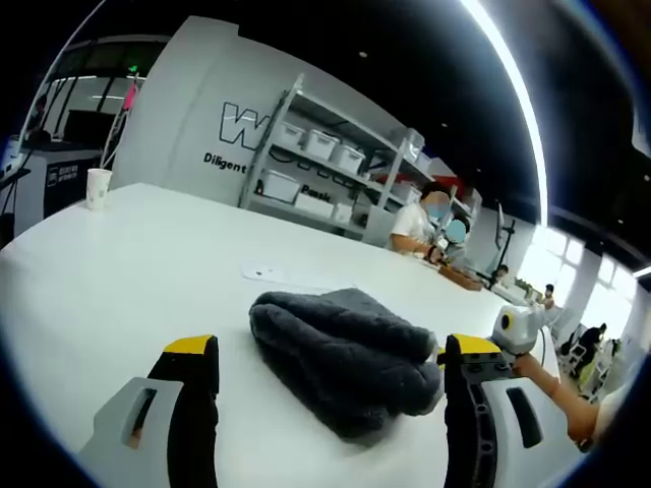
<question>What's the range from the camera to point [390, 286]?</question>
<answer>60.0 cm.</answer>
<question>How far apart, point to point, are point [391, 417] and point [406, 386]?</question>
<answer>6.6 cm.</answer>
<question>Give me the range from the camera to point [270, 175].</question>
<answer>208.5 cm.</answer>
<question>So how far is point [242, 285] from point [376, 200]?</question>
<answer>316.2 cm.</answer>
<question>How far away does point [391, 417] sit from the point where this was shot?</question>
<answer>15.3 cm.</answer>
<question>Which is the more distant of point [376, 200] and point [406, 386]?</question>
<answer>Point [376, 200].</answer>
